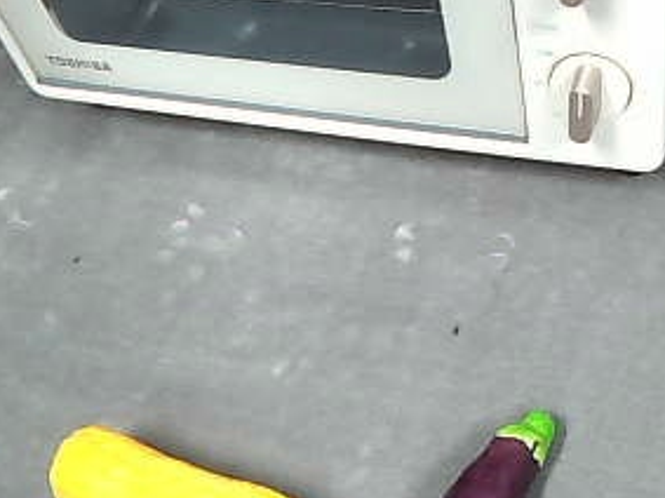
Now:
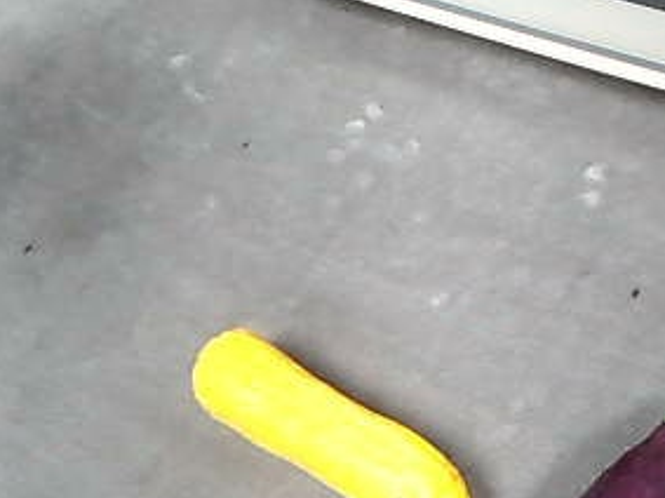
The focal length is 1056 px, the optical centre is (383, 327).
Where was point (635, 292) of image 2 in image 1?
[456, 329]
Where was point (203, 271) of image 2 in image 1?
[51, 382]
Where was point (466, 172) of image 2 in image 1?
[288, 250]
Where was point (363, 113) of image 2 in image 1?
[185, 214]
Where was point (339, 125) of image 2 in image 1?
[165, 228]
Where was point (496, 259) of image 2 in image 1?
[327, 322]
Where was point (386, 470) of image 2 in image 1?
out of view
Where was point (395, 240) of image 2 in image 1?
[232, 322]
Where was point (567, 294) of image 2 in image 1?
[395, 342]
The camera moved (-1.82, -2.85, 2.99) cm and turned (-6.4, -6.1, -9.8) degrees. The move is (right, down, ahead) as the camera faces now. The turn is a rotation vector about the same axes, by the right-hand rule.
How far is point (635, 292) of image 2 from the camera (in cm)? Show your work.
In image 1: (456, 329)
Lens distortion: small
Without the rotation = (456, 329) rotated by (6.4, 6.1, 9.8) degrees = (579, 233)
Disparity in y = 233 − 292 = -59 px
Pixels from centre = 233 − 327 = -94 px
Depth = (focal length × move down − pixels from centre × move ahead) ÷ disparity = (1056 × (-2.85) − (-94) × 2.99) ÷ (-59) = (-3009.6 − (-281.06)) ÷ (-59) = -2728.54 ÷ (-59) = 46.2 cm
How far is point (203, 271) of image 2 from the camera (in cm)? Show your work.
In image 1: (51, 382)
Lens distortion: small
Without the rotation = (51, 382) rotated by (6.4, 6.1, 9.8) degrees = (175, 218)
Disparity in y = 218 − 271 = -53 px
Pixels from centre = 218 − 327 = -109 px
Depth = (focal length × move down − pixels from centre × move ahead) ÷ disparity = (1056 × (-2.85) − (-109) × 2.99) ÷ (-53) = (-3009.6 − (-325.91)) ÷ (-53) = -2683.69 ÷ (-53) = 50.6 cm
